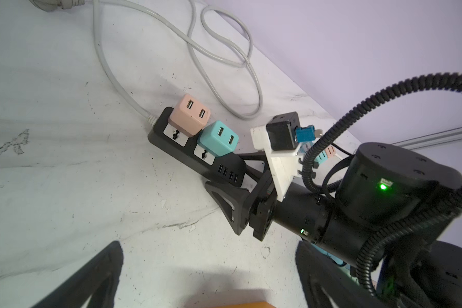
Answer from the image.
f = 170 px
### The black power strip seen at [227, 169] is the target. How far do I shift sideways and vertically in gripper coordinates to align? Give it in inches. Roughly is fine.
Move 1in to the right and 2in down.

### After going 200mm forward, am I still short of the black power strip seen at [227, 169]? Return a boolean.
False

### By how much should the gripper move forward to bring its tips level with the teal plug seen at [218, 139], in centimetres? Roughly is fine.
Around 15cm to go.

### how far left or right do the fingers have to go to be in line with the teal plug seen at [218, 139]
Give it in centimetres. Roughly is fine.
1cm to the right, approximately.

